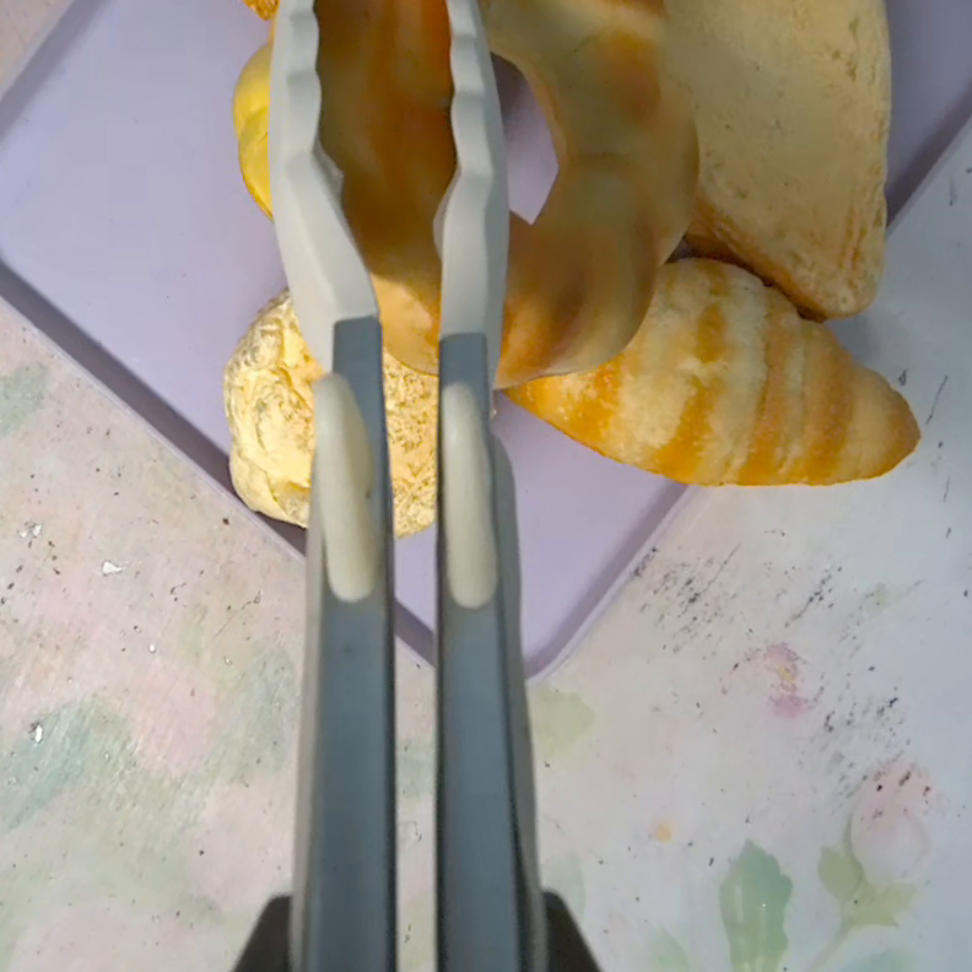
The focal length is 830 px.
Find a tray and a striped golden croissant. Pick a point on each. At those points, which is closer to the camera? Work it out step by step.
Tray: at (108, 222), depth ≈ 29.7 cm
Striped golden croissant: at (730, 395), depth ≈ 25.0 cm
Comparison: 25.0 < 29.7
Closer: striped golden croissant
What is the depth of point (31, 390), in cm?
30.2
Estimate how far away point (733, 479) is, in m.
0.267
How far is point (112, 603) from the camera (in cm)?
30.5
